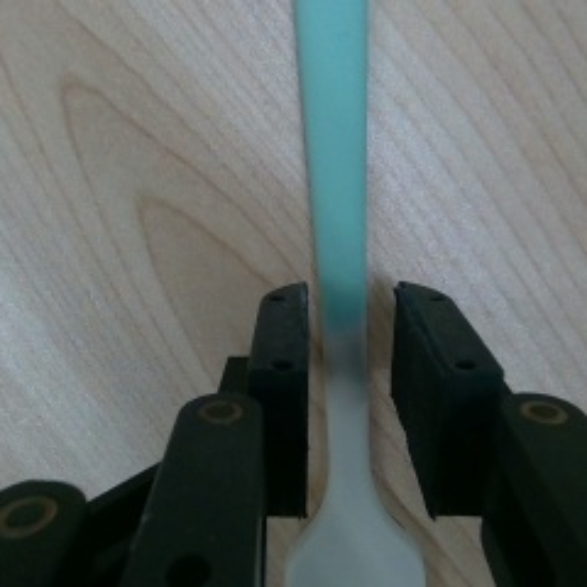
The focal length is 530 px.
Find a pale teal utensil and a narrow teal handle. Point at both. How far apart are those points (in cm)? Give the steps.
Pale teal utensil: pixel (355, 551), depth ≈ 10.4 cm
Narrow teal handle: pixel (331, 72), depth ≈ 10.8 cm
Offset across the image ≈ 9.6 cm
Depth offset = 10.8 − 10.4 = 0.4 cm
Total distance = √(offset across the image² + depth offset²) = √(9.6² + 0.4²) = 9.6 cm
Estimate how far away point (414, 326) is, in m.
0.083
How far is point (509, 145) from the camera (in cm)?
11.3
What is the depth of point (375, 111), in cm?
11.1
